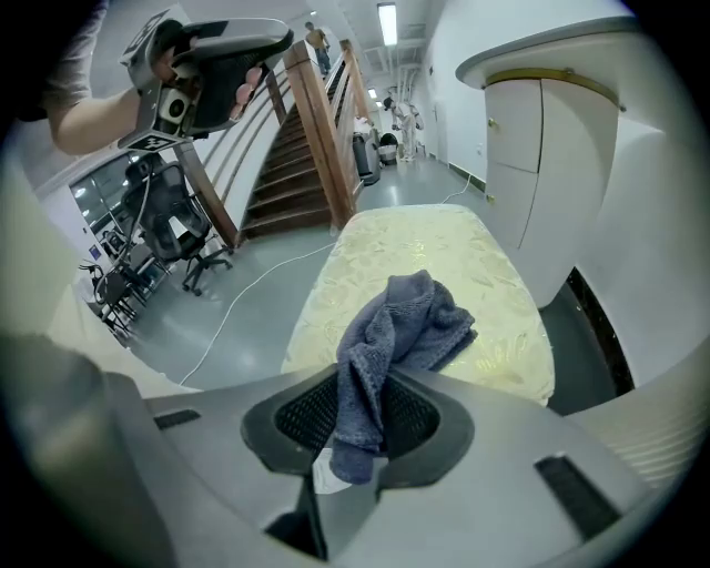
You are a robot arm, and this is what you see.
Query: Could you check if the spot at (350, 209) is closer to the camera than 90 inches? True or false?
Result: true
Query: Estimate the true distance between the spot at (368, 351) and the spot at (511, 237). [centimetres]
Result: 57.4
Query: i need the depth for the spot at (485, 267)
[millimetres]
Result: 158
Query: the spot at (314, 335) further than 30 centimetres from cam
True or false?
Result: false
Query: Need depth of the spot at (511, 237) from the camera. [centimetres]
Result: 39.5
